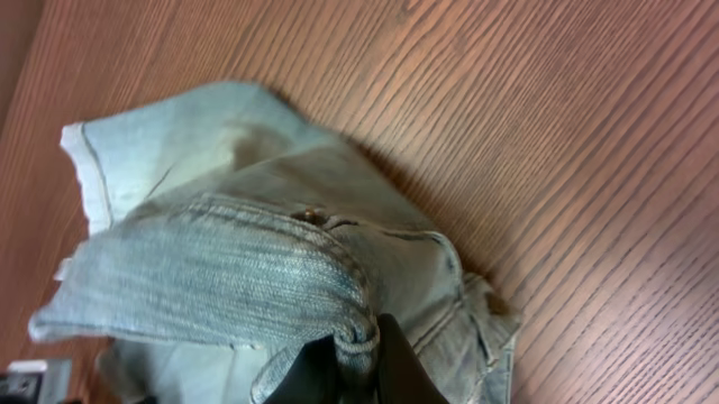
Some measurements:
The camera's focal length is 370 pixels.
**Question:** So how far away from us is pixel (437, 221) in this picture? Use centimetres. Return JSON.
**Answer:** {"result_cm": 28.6}

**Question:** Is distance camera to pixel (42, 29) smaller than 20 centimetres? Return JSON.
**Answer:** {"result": false}

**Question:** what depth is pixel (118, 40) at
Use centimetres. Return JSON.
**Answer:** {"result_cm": 37.7}

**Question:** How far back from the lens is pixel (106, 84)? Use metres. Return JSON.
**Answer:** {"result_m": 0.386}

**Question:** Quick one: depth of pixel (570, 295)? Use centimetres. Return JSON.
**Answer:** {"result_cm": 26.0}

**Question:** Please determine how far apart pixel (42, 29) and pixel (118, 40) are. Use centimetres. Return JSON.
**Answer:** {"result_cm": 11.7}

